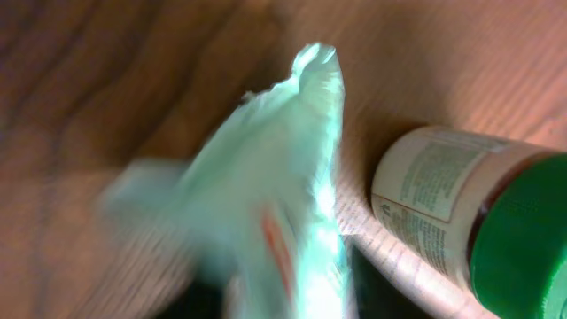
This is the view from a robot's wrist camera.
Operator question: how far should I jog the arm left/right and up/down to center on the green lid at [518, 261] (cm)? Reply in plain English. Needs 7.7 centimetres to the right and 0.3 centimetres up to point at the green lid at [518, 261].
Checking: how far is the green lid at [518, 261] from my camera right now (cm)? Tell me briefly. Roughly 9.2 centimetres.
